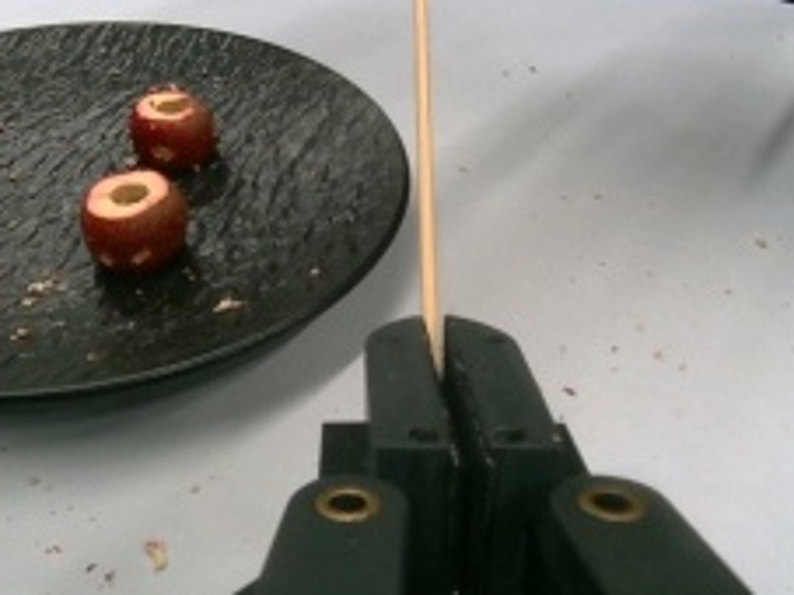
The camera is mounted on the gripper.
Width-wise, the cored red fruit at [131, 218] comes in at 1.1 inches.
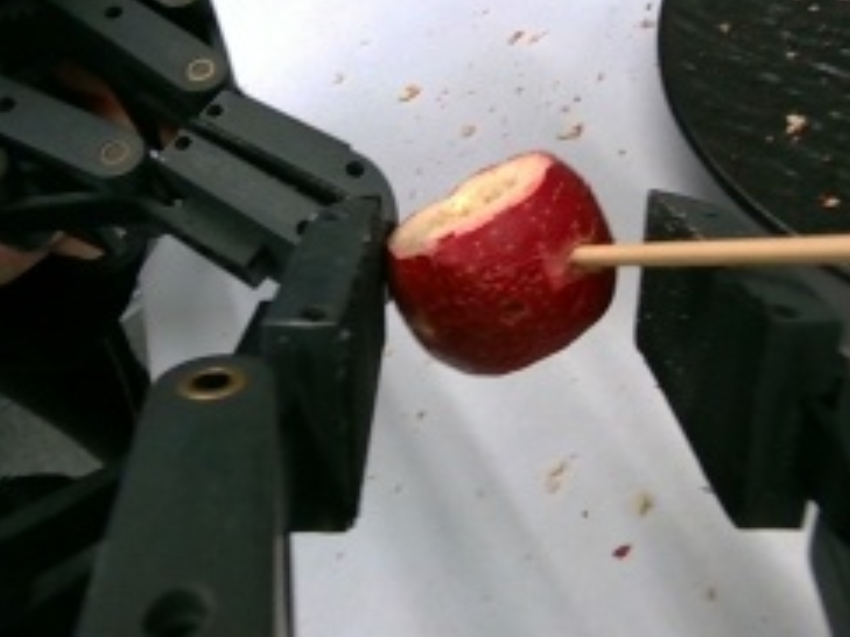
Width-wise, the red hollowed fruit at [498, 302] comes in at 1.1 inches.
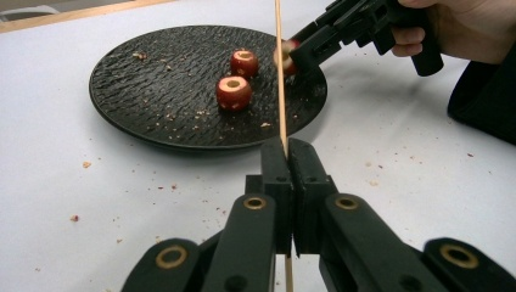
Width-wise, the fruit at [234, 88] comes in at 1.1 inches.
